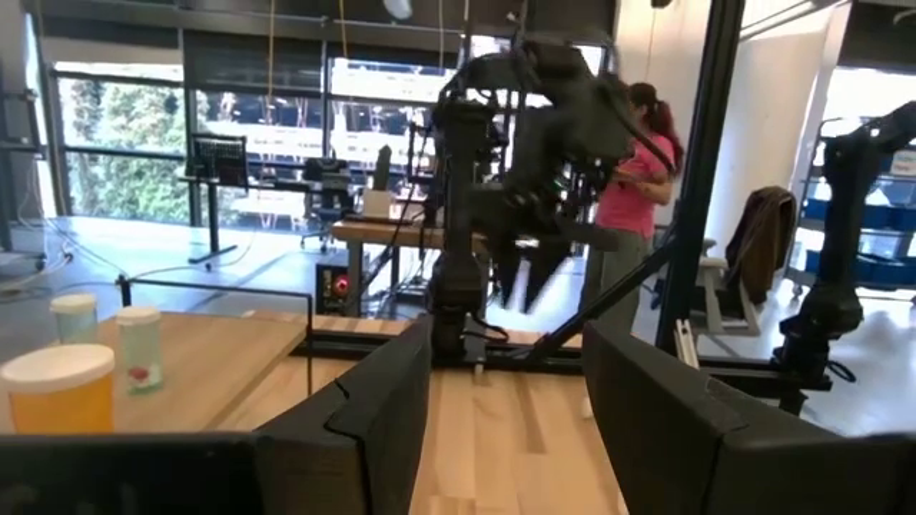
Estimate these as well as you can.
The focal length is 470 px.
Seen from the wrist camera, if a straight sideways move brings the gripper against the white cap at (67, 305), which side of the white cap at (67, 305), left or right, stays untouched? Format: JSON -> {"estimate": "left"}
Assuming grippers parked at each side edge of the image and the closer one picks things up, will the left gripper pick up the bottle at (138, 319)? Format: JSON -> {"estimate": "yes"}
